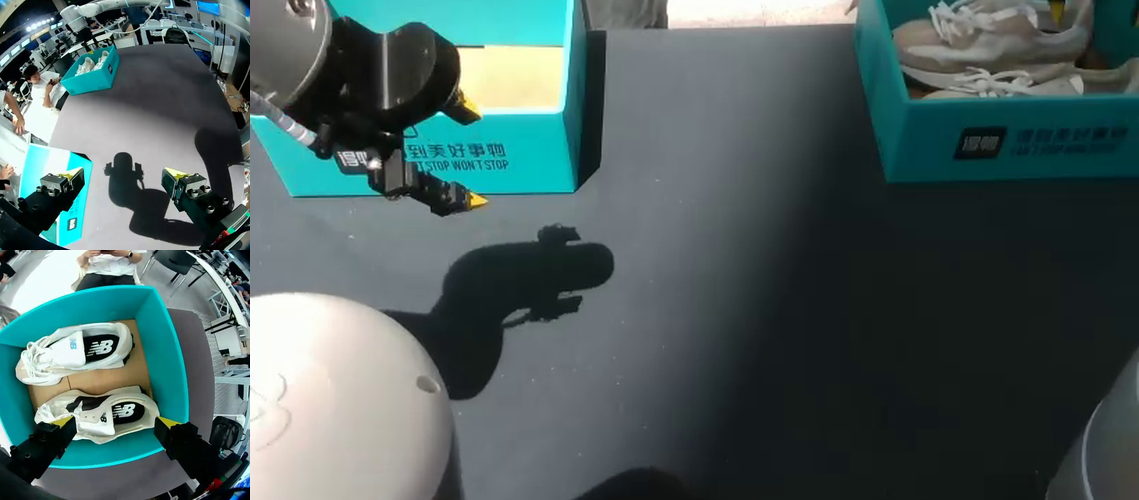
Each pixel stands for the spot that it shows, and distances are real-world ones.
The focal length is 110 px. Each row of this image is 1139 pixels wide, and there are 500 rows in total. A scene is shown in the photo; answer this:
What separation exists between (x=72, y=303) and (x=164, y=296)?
64.23 inches

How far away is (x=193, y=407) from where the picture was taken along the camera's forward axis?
330mm

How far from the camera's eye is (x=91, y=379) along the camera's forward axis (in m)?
0.261

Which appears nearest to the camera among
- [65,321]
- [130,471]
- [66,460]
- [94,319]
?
[66,460]

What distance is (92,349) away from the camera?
0.216 metres

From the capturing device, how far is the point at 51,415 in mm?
162

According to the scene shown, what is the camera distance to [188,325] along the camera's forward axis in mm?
333

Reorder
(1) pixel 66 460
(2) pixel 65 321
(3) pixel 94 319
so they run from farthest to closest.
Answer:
1. (3) pixel 94 319
2. (2) pixel 65 321
3. (1) pixel 66 460

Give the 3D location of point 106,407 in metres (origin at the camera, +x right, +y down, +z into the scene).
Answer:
(-0.031, 0.054, 0.177)

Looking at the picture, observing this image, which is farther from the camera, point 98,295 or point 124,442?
point 124,442

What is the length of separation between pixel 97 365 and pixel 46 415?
0.480 ft

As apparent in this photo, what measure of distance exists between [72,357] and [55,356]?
36 millimetres

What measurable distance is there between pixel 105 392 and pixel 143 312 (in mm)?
214

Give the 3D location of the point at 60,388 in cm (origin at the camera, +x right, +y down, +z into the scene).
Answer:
(-16.4, 3.5, 24.5)

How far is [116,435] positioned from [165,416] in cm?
12.8

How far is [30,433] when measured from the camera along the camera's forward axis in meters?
0.178

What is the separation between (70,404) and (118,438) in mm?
131

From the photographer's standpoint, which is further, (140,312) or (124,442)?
(140,312)

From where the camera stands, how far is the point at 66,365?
0.163 m

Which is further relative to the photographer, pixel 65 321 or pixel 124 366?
pixel 124 366

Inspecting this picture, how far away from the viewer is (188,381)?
0.326m

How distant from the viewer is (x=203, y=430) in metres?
0.352

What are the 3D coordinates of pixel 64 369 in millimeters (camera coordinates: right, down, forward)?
(-108, -11, 176)
